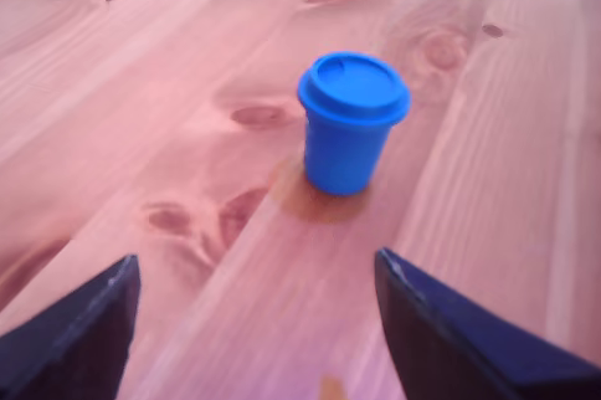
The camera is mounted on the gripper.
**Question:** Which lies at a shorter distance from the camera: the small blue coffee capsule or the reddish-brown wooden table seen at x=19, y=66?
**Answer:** the small blue coffee capsule

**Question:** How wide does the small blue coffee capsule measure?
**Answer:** ~32 millimetres

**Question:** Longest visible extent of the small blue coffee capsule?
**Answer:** ~48 millimetres

